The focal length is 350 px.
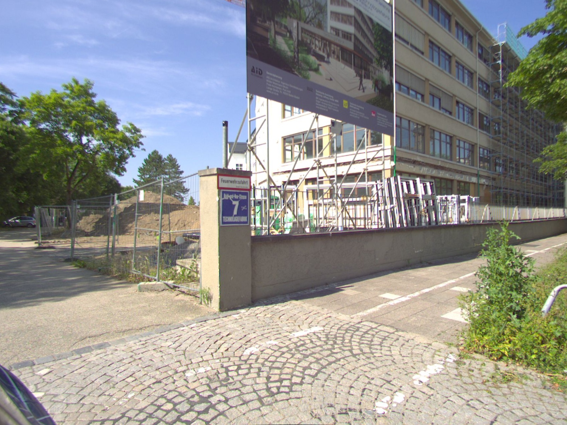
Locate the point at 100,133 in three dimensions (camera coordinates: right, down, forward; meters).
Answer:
(-13.38, -5.63, 26.29)

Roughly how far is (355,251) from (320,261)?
3.64 feet

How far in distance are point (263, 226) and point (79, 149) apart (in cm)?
2424

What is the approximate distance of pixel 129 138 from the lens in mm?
29633

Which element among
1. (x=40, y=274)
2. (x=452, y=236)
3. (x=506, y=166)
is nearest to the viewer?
(x=40, y=274)

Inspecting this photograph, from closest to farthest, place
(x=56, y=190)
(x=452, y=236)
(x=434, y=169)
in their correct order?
1. (x=452, y=236)
2. (x=434, y=169)
3. (x=56, y=190)

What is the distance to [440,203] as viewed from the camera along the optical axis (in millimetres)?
10395

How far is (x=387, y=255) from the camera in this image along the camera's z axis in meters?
8.05

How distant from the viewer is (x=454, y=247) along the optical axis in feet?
35.2

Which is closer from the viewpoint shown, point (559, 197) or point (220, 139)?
point (220, 139)

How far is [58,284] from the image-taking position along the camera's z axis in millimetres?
7381

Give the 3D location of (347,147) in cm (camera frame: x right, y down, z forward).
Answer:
(717, -700, 3883)

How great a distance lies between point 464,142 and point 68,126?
116ft

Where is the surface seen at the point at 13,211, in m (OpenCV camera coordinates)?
(-36.66, -0.11, 49.40)

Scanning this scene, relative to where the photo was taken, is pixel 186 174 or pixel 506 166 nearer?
pixel 186 174

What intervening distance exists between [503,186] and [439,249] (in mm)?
41361

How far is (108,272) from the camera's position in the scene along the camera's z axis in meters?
8.66

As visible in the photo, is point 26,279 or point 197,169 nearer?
point 197,169

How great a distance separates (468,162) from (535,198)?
19377mm

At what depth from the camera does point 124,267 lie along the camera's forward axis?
927 centimetres

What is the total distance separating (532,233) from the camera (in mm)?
17299

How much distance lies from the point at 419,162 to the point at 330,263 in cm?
2455

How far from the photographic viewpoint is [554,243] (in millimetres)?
16211
